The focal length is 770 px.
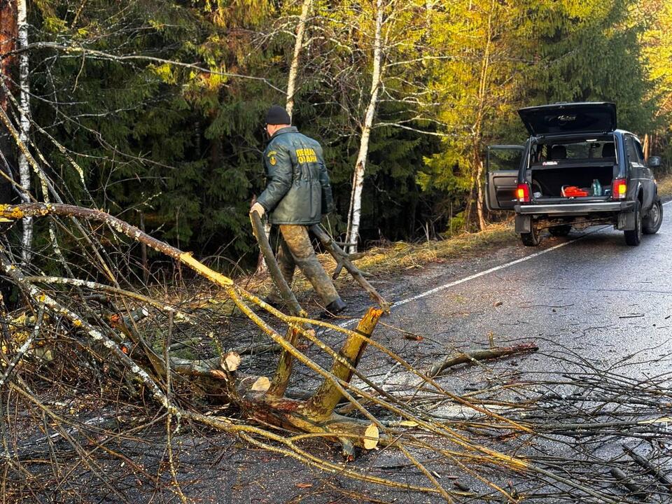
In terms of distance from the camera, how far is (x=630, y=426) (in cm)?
427

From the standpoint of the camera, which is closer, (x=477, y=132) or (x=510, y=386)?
(x=510, y=386)

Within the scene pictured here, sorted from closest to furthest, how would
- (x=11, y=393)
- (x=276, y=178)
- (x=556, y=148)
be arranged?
1. (x=11, y=393)
2. (x=276, y=178)
3. (x=556, y=148)

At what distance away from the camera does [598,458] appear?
3998 mm

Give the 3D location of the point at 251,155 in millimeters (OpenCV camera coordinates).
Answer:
(-2208, -2520, 20281)

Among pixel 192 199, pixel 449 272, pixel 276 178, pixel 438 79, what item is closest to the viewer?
pixel 276 178

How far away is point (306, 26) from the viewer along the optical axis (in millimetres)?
16641

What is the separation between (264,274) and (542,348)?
6.03 m

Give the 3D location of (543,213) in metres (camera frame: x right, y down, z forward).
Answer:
(3.45, -0.63, 12.88)

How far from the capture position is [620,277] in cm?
1000

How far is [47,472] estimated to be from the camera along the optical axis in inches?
160

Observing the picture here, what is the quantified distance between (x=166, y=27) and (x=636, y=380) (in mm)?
14309

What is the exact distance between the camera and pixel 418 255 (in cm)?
1192

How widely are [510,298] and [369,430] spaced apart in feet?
16.7

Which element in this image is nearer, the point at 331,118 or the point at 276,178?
the point at 276,178

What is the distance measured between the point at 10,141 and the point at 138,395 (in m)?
7.47

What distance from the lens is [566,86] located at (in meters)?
24.6

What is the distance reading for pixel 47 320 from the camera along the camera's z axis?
14.9 ft

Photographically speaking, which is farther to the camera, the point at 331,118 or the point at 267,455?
the point at 331,118

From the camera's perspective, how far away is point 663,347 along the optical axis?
646 cm

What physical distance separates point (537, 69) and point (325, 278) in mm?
18198

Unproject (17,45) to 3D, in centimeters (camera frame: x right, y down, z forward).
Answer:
(-452, -292, 1099)

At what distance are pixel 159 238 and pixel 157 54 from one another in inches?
164
